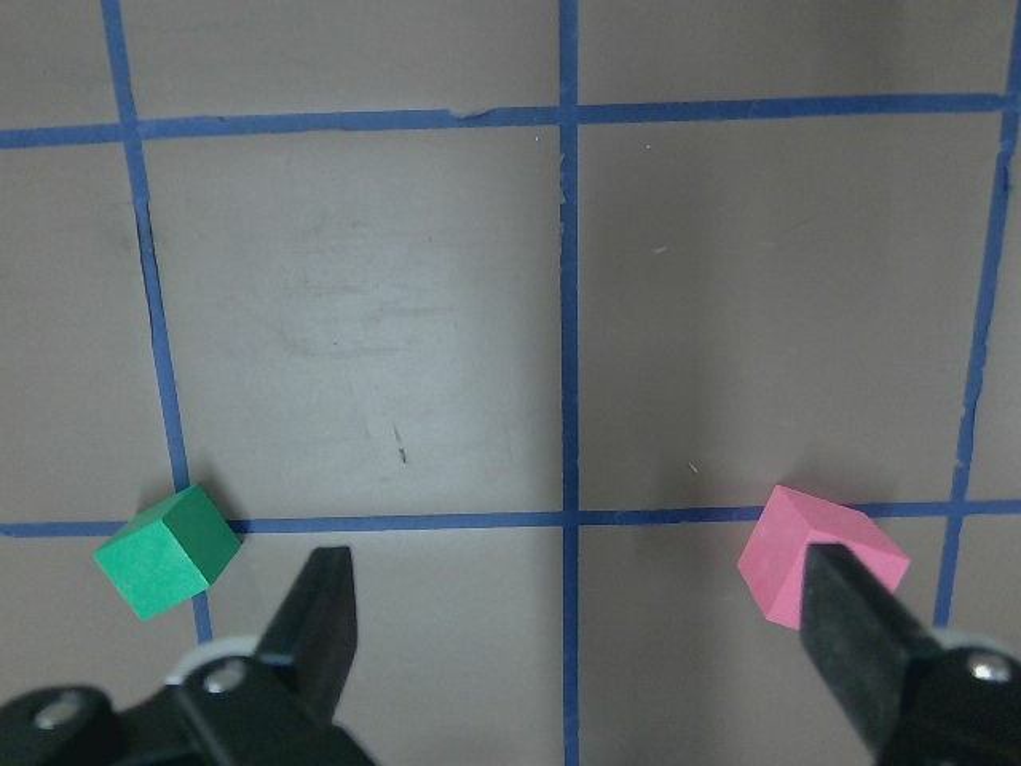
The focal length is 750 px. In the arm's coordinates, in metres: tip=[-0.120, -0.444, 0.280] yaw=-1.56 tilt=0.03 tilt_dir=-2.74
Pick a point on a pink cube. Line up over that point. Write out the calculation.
Pink cube: pixel (795, 519)
Where the gripper would land: (547, 333)
Error right in the image ≈ 0.138 m
Error up in the image ≈ -0.101 m
Image right, in the arm's axes = (cos(yaw), sin(yaw)) = (cos(-1.56), sin(-1.56)) = (0.011, -1.000)
Image up, in the arm's axes = (-sin(yaw), cos(yaw)) = (1.000, 0.011)
Move = error right × image right + error up × image up = 0.138 × (0.011, -1.000) + (-0.101) × (1.000, 0.011) = (-0.099, -0.139) m
Target = tip + move = (-0.120, -0.444) + (-0.099, -0.139) = (-0.219, -0.583) m
Length of the move = √((-0.099)² + (-0.139)²) = 0.171 m
Lined up to begin with (within 0.02 m)? 0.171 ≥ 0.02, so no
